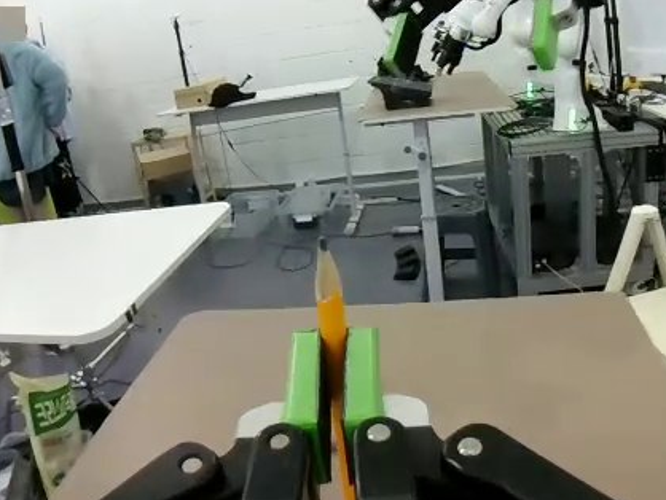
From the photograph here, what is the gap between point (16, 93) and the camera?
2181 mm

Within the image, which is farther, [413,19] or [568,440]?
[568,440]

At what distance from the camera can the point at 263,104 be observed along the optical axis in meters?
3.246

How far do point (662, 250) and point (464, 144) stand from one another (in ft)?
10.069

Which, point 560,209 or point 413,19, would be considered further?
point 560,209

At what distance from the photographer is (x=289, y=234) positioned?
358.1 cm

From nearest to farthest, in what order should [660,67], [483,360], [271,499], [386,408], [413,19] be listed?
[271,499] → [386,408] → [413,19] → [483,360] → [660,67]

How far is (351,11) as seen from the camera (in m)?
3.846

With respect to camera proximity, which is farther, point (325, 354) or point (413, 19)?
point (413, 19)

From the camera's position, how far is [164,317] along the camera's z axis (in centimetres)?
276.2

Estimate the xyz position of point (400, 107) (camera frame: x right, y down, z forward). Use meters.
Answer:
(0.265, -0.554, 2.193)

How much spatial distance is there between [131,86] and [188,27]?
0.674 meters

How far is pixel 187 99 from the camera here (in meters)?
3.309

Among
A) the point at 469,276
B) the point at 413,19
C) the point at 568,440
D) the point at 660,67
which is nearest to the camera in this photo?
the point at 413,19

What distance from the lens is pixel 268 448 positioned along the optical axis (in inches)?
4.42

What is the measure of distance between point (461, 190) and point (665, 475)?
334.0 cm

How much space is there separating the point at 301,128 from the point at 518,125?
219.5 cm

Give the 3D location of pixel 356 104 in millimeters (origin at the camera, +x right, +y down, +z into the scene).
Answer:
(167, -1045, 4055)

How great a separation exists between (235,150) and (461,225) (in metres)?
2.338

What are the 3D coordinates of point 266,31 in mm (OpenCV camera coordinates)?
(-480, -1580, 3954)

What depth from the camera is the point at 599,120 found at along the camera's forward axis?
2.059m

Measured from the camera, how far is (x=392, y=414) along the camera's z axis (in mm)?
128

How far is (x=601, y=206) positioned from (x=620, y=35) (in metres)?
0.775
